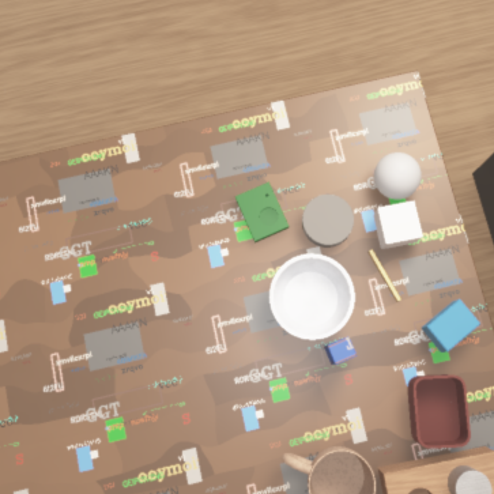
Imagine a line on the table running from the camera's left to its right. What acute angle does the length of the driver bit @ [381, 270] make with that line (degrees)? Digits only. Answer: 62
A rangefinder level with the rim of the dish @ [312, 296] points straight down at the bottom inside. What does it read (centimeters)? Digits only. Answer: 3.8
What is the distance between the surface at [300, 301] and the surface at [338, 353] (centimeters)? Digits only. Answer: 9.9
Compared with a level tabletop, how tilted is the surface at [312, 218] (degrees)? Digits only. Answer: 0
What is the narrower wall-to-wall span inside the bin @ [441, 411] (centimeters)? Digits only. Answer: 5.3
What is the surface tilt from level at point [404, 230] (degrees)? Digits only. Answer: 0
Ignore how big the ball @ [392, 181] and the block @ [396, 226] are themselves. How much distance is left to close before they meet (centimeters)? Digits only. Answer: 0.8
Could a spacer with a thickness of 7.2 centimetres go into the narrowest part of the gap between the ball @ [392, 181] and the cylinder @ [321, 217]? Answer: no
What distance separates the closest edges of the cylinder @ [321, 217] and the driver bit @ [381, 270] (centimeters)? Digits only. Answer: 3.0
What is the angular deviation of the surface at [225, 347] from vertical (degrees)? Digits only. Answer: 90
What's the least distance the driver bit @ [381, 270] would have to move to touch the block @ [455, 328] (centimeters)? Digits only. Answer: 3.9
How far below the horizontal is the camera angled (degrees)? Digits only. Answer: 81
